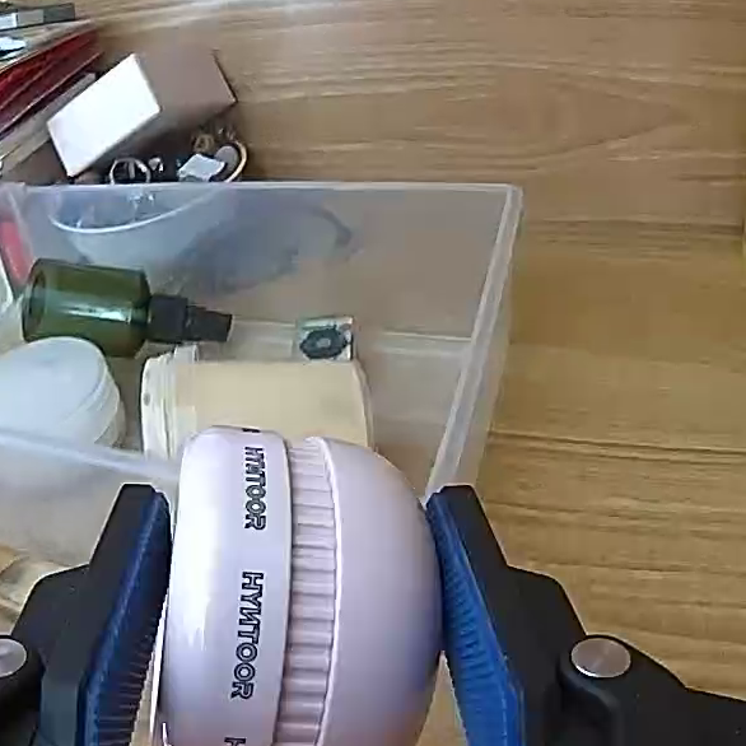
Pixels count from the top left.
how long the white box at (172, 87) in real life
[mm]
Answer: 97
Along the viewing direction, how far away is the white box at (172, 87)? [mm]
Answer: 376
